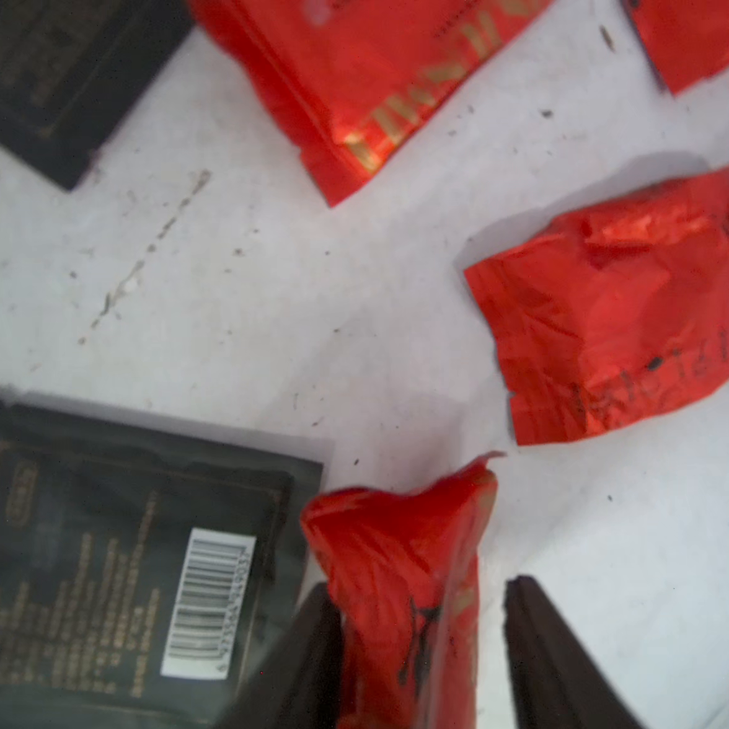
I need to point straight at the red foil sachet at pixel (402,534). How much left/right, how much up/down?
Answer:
0.4 centimeters to the left, 2.5 centimeters up
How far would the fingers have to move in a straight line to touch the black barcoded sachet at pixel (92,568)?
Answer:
approximately 8.6 centimeters
